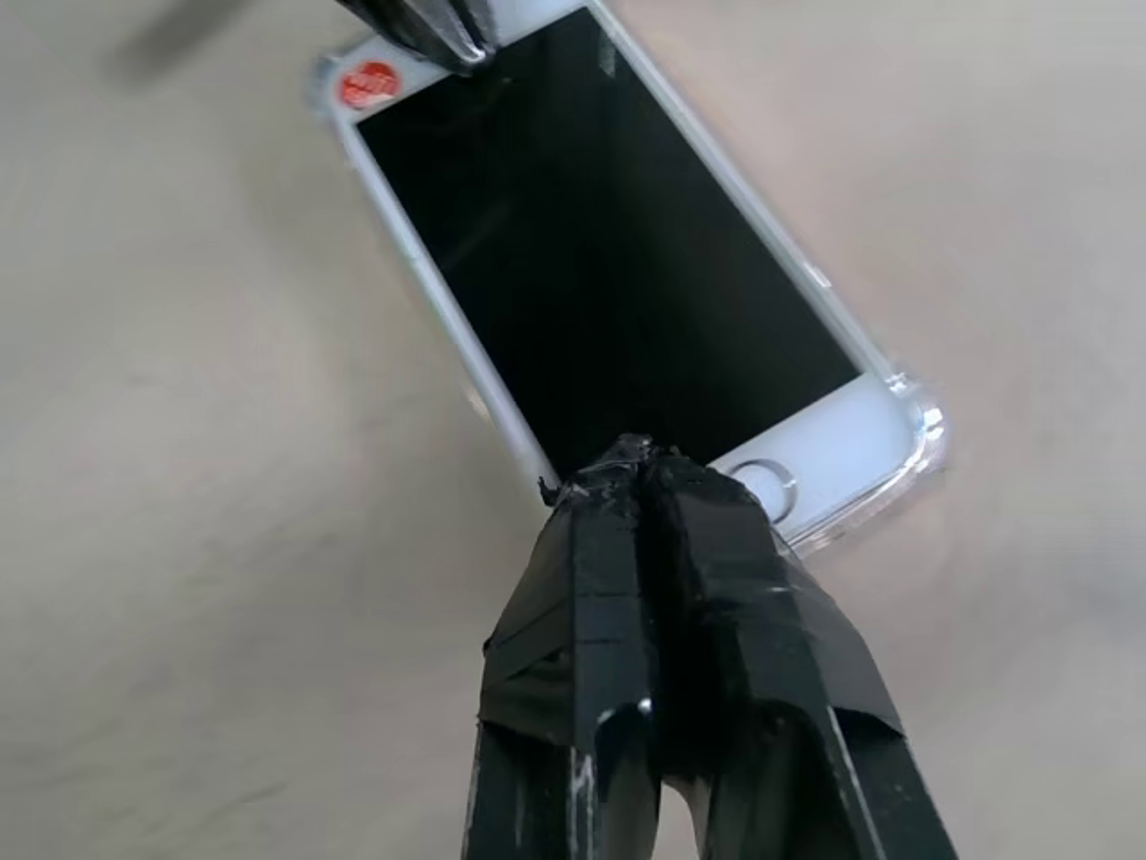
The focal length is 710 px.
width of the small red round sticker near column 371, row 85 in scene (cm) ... 1.1
